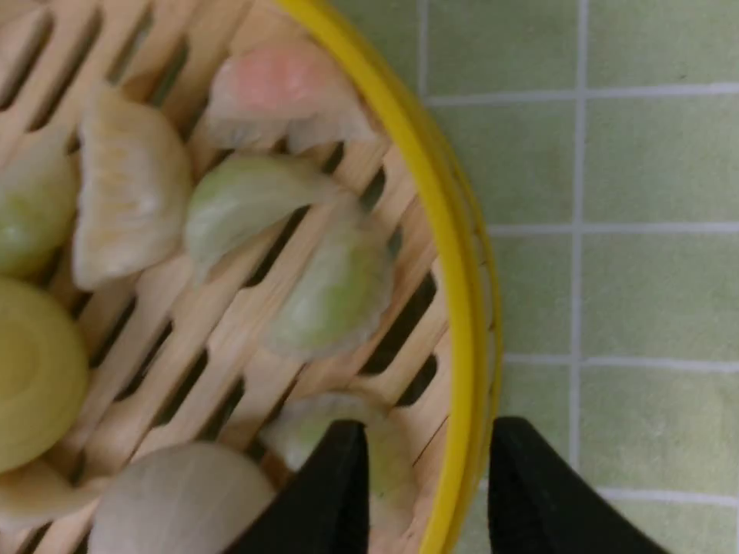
Order the spot at (105, 518) and the spot at (570, 318) by distance to the camera: which is closest?
Answer: The spot at (105, 518).
How far into the scene is the spot at (403, 370), counting from the camera?
Answer: 18.7 cm.
Measure the straight-line distance from the spot at (266, 356) to the spot at (115, 51).
Answer: 9.8 cm.
how far is the spot at (403, 370) from the spot at (142, 436) in real life
Answer: 8.0 cm.
